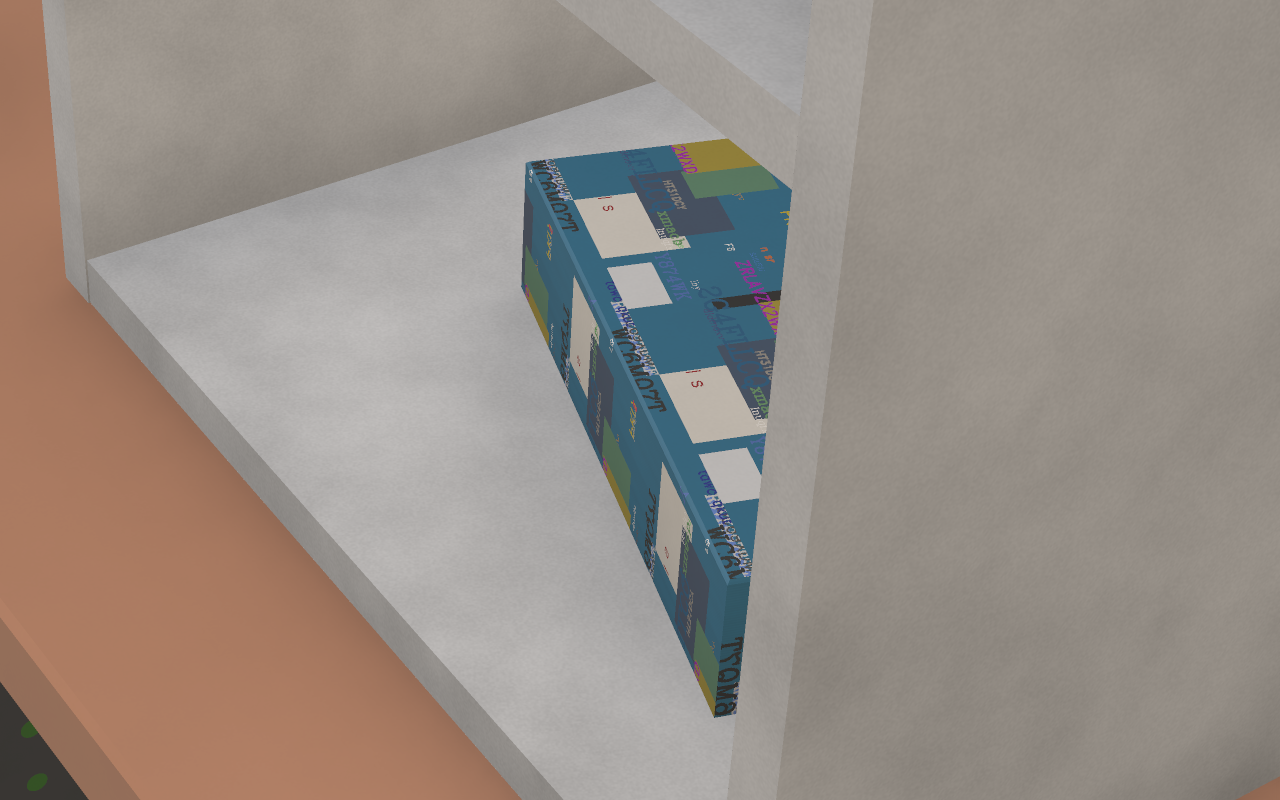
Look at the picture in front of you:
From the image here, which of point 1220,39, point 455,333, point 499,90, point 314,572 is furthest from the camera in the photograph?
point 499,90

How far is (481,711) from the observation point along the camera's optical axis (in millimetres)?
580

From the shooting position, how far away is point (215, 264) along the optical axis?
698mm

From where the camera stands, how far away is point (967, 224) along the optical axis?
0.426m

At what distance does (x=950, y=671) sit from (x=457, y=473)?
17.7 centimetres

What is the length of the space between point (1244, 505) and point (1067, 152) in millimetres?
118

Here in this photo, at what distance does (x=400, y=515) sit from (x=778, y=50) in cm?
22.7

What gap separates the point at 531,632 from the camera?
59.8cm

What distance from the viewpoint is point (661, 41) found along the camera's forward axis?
1.434 ft

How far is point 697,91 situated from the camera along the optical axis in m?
0.433

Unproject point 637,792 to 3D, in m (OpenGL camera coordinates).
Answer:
(-0.001, -0.079, -0.562)

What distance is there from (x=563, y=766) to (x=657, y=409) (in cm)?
8.2

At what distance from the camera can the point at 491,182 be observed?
734 millimetres

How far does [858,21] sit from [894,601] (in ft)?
0.391

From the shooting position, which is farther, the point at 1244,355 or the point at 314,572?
the point at 314,572

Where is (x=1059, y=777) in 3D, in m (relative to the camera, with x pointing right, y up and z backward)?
(0.081, -0.073, -0.538)

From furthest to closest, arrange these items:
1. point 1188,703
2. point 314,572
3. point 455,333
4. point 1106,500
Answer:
1. point 455,333
2. point 314,572
3. point 1188,703
4. point 1106,500

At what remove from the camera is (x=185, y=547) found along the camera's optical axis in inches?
25.07

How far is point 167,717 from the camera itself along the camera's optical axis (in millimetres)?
594

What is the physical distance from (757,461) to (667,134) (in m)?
0.191

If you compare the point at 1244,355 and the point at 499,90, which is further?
the point at 499,90

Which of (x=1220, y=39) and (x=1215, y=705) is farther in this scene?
(x=1215, y=705)

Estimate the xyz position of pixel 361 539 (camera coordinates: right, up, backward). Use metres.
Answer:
(-0.062, -0.031, -0.618)
